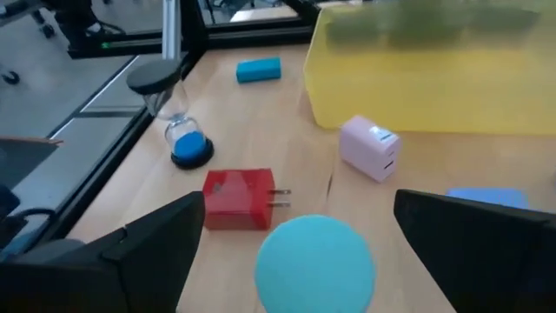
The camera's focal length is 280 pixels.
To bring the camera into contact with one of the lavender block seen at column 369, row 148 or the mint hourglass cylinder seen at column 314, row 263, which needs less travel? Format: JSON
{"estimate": "the mint hourglass cylinder"}
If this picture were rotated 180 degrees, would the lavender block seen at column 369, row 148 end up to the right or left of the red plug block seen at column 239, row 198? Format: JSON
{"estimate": "left"}
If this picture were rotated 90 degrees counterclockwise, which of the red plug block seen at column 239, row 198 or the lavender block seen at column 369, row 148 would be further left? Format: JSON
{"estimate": "the lavender block"}
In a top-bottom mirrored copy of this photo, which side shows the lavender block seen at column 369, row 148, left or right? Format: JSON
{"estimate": "right"}
